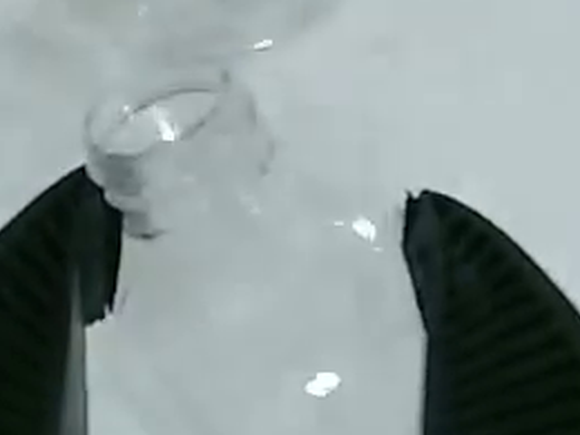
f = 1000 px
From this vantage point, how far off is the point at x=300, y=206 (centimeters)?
22.6 centimeters.
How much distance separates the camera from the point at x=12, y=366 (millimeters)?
101 millimeters.
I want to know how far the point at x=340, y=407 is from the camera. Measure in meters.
0.255 meters.
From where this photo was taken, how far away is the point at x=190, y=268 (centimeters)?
21.8 centimeters.
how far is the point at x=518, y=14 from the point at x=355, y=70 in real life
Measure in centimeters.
5.4 centimeters.
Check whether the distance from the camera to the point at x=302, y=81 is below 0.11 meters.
No.
